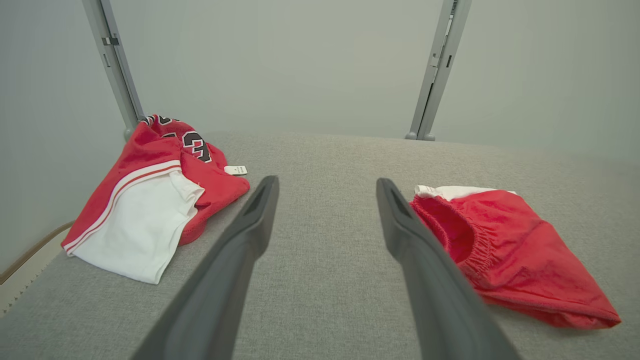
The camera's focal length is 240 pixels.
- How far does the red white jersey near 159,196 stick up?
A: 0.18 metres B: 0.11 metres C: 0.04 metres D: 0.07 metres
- D
